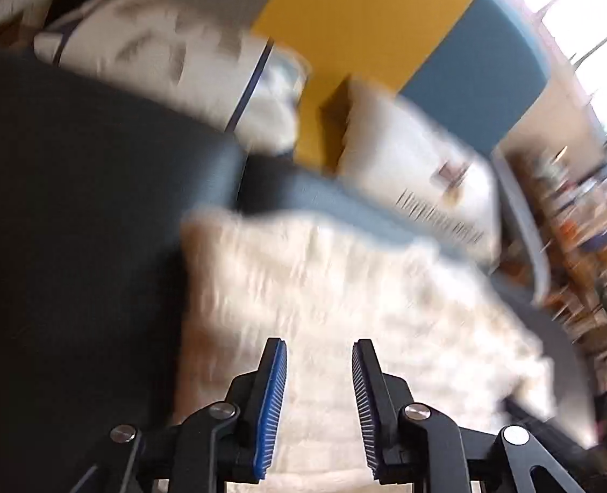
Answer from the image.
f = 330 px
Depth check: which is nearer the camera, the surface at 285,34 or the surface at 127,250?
the surface at 127,250

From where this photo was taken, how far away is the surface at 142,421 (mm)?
133 mm

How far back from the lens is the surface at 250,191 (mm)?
248 mm

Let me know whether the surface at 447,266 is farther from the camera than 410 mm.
no

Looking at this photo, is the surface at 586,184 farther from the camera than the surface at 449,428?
yes

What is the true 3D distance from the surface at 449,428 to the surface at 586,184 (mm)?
1704 mm

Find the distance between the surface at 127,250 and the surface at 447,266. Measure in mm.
291 mm

